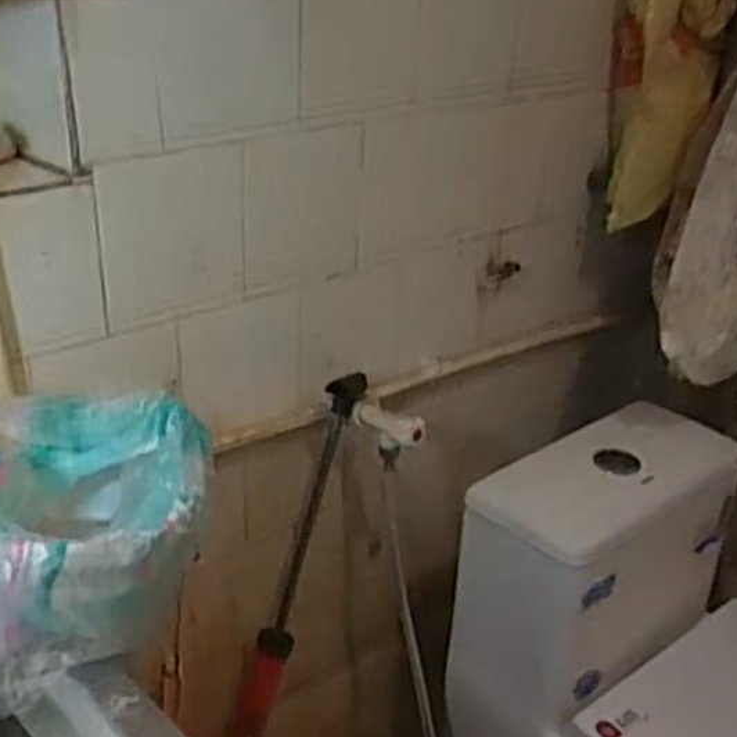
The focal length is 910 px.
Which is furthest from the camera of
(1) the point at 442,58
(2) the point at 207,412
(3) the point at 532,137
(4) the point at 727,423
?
(4) the point at 727,423

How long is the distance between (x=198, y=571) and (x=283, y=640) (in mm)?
132

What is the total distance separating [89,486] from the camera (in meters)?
0.69

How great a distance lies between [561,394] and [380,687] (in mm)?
573

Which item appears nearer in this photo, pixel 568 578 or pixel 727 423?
pixel 568 578

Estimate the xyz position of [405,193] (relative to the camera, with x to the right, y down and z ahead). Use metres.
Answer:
(0.040, -0.192, 1.068)

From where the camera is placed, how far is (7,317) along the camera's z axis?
0.75 metres

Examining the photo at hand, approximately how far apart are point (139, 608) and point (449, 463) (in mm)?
689

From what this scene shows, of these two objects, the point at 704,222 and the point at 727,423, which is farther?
the point at 727,423

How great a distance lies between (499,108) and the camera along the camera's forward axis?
1.12 metres

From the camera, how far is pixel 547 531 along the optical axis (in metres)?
1.03

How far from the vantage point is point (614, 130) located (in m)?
1.26

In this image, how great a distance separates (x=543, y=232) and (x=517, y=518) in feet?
1.31

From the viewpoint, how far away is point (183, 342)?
2.939ft

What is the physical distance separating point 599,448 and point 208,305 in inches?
20.76

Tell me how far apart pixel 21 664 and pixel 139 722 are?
0.304 ft

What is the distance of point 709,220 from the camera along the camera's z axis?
43.24 inches

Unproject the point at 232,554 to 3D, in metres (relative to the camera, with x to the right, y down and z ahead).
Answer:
(-0.158, 0.216, 1.033)

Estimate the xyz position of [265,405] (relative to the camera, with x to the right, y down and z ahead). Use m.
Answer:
(-0.112, 0.042, 0.993)

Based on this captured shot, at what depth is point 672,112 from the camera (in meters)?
1.19

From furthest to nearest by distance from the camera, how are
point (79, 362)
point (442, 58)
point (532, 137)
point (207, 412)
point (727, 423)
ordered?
point (727, 423), point (532, 137), point (442, 58), point (207, 412), point (79, 362)

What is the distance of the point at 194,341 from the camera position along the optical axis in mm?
903

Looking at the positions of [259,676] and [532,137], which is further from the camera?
[532,137]
